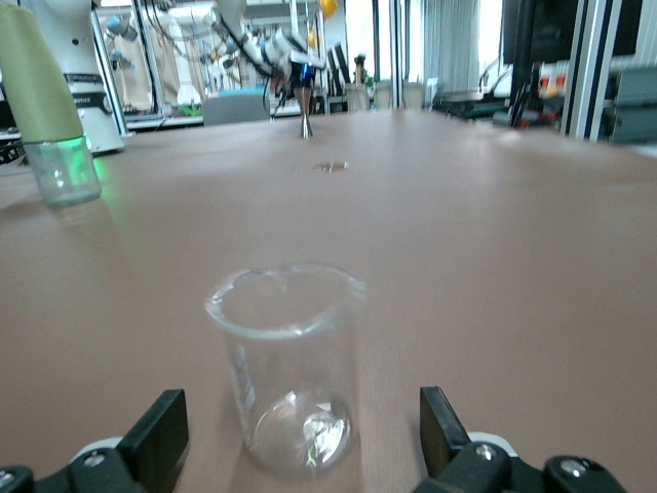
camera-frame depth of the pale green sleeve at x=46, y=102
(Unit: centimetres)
~49.1 centimetres
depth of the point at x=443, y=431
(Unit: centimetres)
~11.8 centimetres
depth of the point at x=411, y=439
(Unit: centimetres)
~14.6 centimetres
